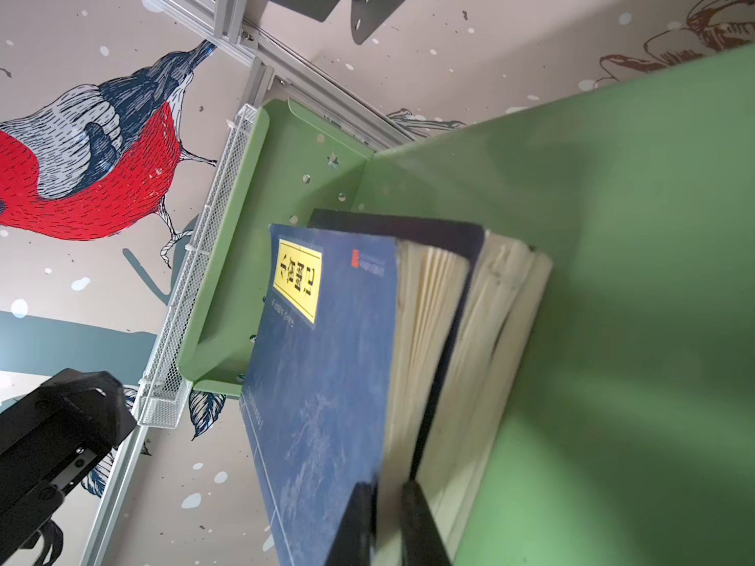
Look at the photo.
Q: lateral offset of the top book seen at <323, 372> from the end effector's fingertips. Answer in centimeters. 2.4 cm to the left
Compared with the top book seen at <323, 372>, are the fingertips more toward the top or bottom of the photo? Bottom
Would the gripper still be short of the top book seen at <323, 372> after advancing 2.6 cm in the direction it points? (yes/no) Yes
